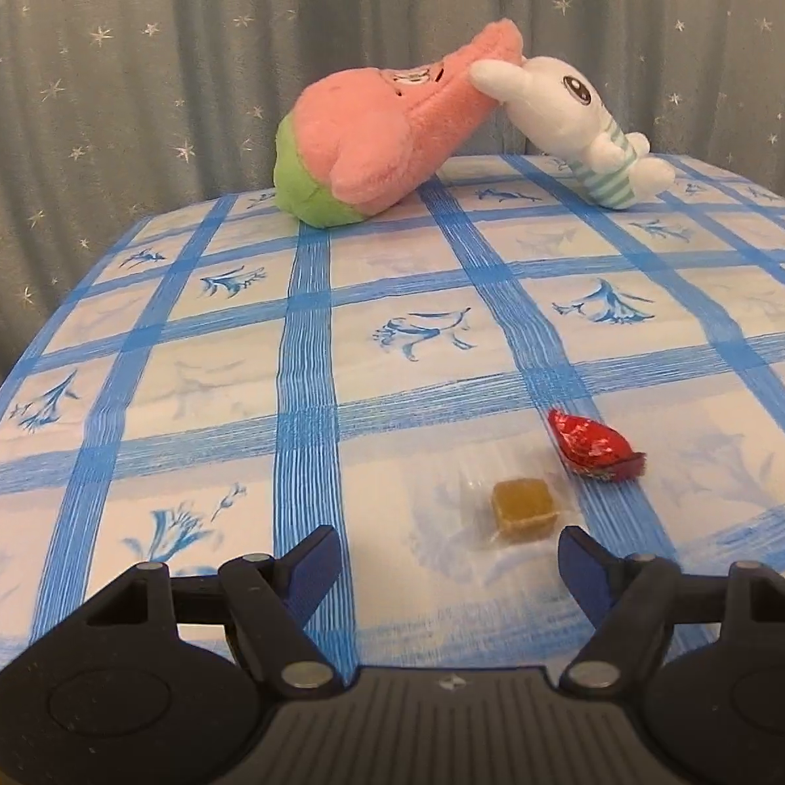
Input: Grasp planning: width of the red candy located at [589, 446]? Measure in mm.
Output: 21 millimeters
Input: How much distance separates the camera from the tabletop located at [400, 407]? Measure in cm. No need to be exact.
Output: 22 centimeters
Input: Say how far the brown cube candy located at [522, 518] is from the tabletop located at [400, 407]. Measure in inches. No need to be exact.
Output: 3 inches
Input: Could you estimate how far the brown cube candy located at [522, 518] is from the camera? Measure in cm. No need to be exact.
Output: 17 centimeters
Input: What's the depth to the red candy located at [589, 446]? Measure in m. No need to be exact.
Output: 0.17 meters
